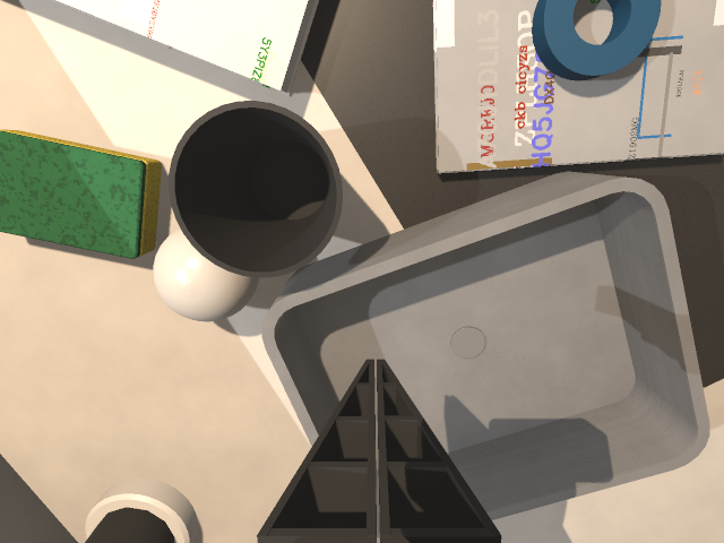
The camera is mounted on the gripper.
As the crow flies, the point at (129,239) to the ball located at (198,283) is 7.3 cm.
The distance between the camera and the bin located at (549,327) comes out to 32.3 cm.
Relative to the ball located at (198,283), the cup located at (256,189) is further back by 4.6 cm.
